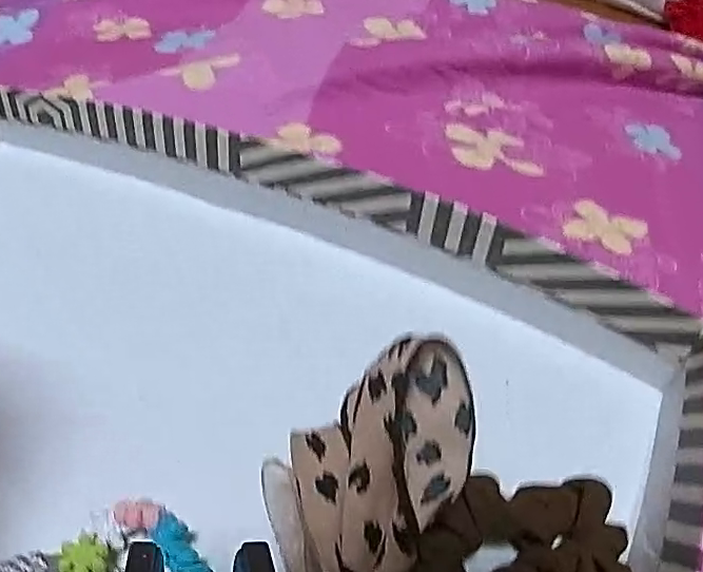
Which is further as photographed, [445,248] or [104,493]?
[445,248]

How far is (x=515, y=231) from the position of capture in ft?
0.687

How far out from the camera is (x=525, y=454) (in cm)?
19.2

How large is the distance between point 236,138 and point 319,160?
33 mm

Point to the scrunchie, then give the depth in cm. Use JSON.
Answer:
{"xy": [547, 558], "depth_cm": 14.4}

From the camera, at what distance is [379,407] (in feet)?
0.459

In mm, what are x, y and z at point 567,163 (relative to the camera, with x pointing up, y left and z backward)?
(65, -113, -320)

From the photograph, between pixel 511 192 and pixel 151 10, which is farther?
pixel 151 10

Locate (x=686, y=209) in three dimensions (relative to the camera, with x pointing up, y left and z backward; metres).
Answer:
(0.046, -0.178, -0.309)

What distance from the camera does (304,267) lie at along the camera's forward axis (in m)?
0.239

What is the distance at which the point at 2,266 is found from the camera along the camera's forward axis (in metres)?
0.229

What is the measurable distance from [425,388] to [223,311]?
105mm

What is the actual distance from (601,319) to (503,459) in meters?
0.061

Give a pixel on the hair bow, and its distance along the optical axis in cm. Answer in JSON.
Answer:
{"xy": [397, 451], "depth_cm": 13.6}

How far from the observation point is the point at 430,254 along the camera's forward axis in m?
0.230

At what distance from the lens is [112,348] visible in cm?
20.5

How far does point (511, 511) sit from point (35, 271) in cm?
18.8

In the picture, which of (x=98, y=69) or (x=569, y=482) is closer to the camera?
(x=569, y=482)

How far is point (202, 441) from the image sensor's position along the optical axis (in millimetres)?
184
